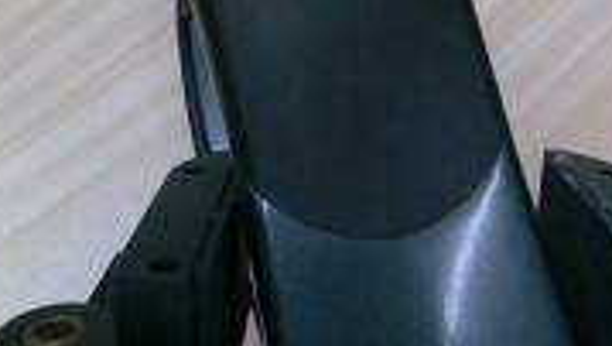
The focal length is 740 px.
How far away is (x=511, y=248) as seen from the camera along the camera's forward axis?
0.086m

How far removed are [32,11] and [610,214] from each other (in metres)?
0.159

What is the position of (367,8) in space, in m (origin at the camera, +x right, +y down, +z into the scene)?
(0.008, -0.020, 0.092)

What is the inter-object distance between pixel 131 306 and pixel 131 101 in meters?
0.115

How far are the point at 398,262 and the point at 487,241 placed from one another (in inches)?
0.43

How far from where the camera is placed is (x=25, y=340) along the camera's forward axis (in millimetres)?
73

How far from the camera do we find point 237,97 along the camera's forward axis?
0.093 metres

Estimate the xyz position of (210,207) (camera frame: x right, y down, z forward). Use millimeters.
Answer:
(-11, 4, 91)

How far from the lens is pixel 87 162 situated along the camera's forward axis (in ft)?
0.588

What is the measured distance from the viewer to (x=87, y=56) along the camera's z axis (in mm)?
190

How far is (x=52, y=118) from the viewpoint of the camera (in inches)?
7.24

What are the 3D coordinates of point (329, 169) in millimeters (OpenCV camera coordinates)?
(3, 0, 89)

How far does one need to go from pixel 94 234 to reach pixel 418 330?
10.8 centimetres

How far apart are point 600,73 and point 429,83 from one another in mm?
109

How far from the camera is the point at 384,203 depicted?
0.088 m

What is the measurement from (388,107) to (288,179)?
1.5 cm

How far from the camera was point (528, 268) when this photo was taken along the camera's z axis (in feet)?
0.281

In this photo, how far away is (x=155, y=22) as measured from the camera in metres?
0.192
